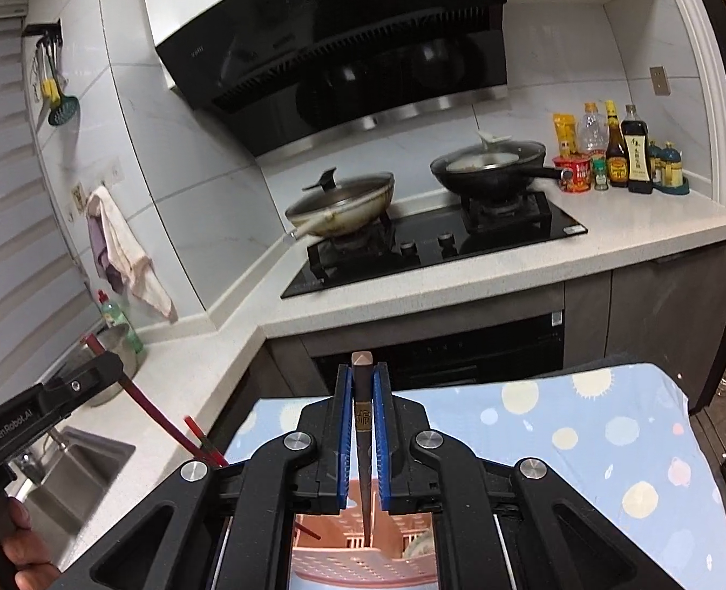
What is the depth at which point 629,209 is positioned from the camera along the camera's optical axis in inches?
25.42

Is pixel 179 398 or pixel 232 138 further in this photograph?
pixel 232 138

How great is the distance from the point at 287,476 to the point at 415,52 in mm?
1011

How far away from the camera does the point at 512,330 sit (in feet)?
2.187

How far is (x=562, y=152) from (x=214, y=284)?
3.804 feet

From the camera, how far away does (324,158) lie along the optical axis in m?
1.114

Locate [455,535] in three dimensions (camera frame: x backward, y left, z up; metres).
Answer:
(-0.045, -0.016, -0.041)

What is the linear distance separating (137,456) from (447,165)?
36.81 inches

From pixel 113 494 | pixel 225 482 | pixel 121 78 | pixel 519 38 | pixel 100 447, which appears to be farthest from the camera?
pixel 519 38

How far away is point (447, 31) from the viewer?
677mm

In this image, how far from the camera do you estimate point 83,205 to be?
0.679 m

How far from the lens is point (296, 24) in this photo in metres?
0.602

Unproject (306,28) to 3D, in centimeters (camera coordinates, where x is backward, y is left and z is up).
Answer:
(-61.3, 13.7, 64.5)

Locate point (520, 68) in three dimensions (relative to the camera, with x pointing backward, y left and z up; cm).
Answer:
(-83.8, -52.6, 75.5)

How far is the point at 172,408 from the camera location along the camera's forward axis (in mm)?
543

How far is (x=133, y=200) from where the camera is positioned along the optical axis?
0.650 m

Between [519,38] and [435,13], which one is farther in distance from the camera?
[519,38]

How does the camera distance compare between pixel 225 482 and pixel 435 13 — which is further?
pixel 435 13

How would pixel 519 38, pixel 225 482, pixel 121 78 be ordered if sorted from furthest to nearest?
pixel 519 38
pixel 121 78
pixel 225 482

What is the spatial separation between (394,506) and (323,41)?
35.27 inches

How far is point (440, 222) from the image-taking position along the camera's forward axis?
3.126ft

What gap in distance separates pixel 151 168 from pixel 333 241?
548 millimetres

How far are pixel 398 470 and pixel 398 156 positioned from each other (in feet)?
3.717
